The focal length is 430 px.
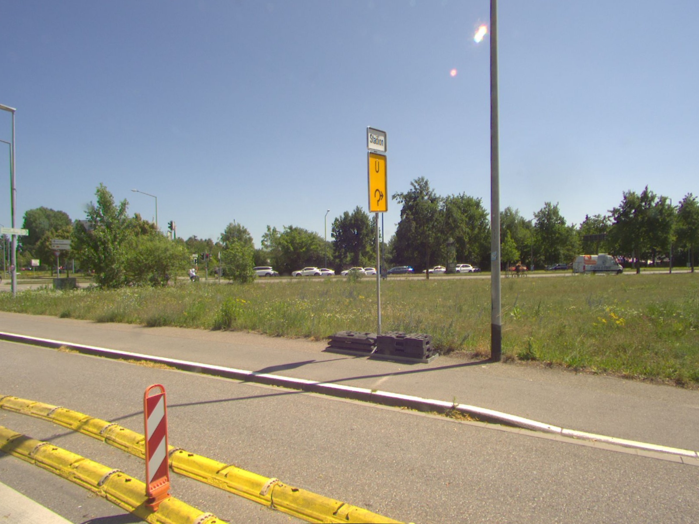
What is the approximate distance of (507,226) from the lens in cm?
7762

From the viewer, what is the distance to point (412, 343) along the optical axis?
6.48 metres

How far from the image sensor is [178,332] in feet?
31.6

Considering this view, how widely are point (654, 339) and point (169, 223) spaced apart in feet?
145

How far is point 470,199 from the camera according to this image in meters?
73.0

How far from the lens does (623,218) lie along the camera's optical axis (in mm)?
56234

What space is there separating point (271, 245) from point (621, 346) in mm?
66558

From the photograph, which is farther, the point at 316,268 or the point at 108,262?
the point at 316,268

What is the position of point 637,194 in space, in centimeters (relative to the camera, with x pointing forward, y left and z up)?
(5424, -3646, 821)

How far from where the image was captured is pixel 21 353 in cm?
812

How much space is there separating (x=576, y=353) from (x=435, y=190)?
1643 inches

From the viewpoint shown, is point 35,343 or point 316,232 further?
point 316,232

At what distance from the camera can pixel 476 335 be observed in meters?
7.99

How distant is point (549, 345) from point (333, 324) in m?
4.27

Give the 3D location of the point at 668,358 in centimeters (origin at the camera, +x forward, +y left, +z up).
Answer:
(604, -453, -131)

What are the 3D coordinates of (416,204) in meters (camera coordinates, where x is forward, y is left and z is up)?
(44.64, -6.90, 5.75)

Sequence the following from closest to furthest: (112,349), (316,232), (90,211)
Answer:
(112,349) < (90,211) < (316,232)

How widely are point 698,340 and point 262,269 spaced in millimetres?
55871

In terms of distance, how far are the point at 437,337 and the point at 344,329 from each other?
2.33 meters

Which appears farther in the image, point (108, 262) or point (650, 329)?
point (108, 262)

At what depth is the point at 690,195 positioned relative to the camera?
57005mm

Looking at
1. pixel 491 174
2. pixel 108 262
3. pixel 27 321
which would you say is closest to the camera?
pixel 491 174

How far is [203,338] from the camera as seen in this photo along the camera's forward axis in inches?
348
